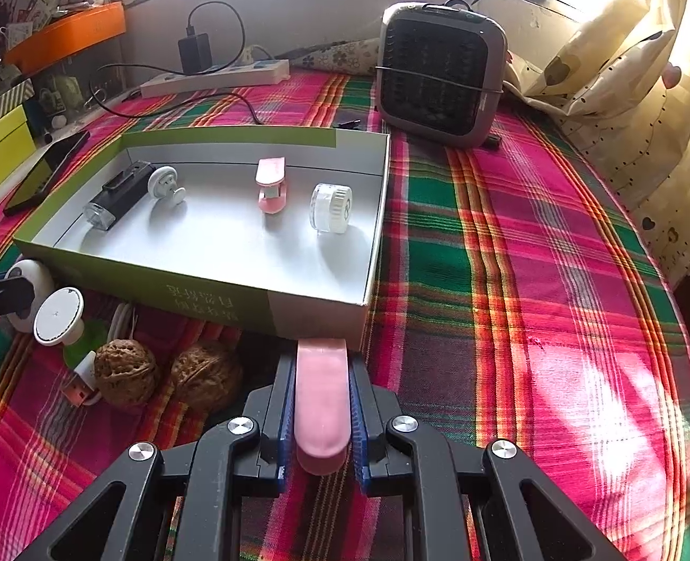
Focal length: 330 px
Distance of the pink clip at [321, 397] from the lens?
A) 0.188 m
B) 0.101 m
B)
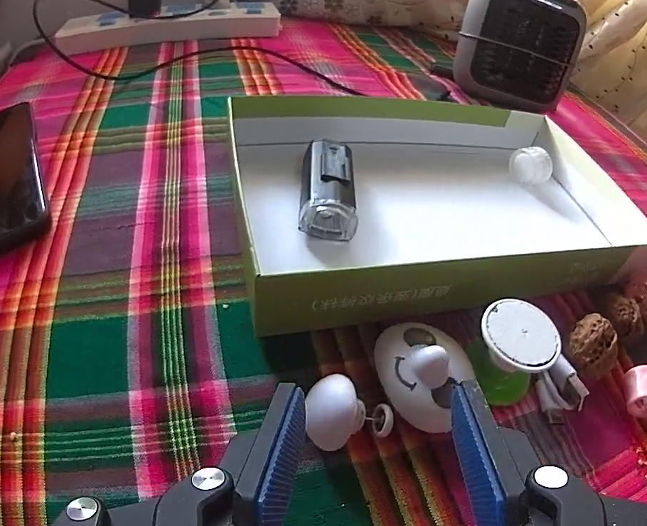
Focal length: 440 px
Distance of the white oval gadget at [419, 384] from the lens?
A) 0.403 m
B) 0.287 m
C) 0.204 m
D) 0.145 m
D)
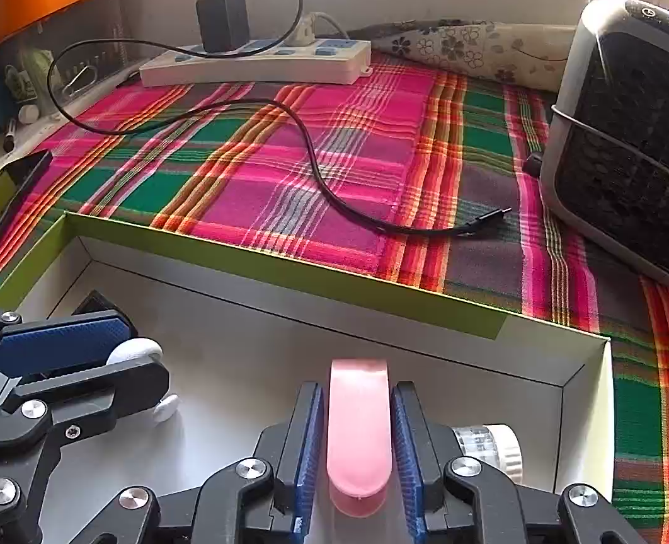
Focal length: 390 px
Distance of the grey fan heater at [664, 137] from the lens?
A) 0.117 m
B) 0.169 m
A)
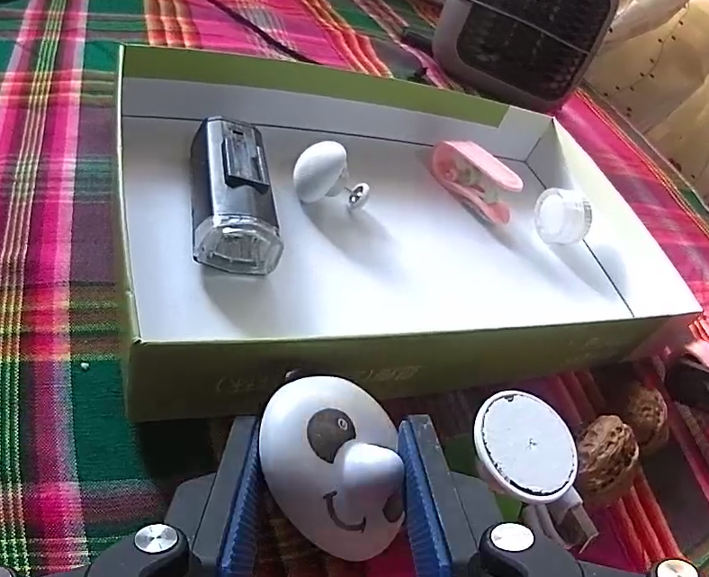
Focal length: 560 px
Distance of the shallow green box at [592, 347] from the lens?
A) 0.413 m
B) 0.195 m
B)
